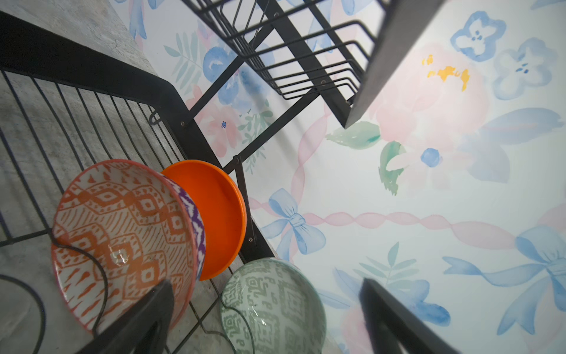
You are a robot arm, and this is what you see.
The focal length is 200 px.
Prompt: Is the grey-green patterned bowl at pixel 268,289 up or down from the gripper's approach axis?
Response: down

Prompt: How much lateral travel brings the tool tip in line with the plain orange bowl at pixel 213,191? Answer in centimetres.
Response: 5.5 cm to the left

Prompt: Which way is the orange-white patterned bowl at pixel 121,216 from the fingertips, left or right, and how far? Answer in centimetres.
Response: 12.6 cm to the left

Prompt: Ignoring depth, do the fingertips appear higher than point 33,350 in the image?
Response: yes

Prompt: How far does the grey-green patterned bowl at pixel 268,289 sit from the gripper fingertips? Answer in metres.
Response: 0.191 m

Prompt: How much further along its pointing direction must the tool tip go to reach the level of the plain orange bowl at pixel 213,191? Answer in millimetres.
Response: 118 mm

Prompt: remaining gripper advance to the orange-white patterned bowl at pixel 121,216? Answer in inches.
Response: 3.1 in

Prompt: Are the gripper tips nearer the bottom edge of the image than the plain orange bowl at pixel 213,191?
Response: yes

